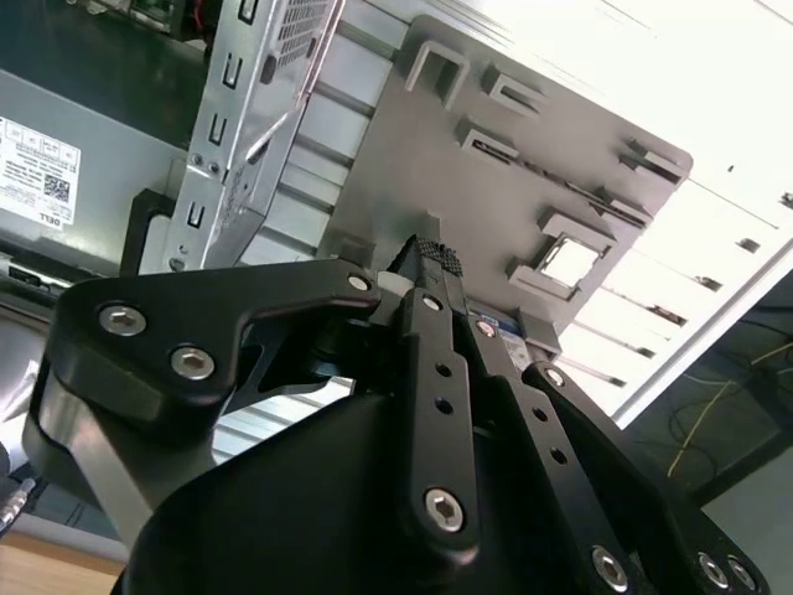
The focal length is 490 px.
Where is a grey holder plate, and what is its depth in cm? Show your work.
Pixel: (423, 179)
Endpoints: (368, 132), (631, 245)
Span in pixels = √((631 - 368)² + (245 - 132)²) = 286 px
Real span ≈ 21.6 cm
Depth = focal length · real span / span in pixels = 490 · 21.6 / 286 = 37.0 cm
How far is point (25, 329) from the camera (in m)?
0.438
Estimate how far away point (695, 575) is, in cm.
7.8
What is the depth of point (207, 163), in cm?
18.7
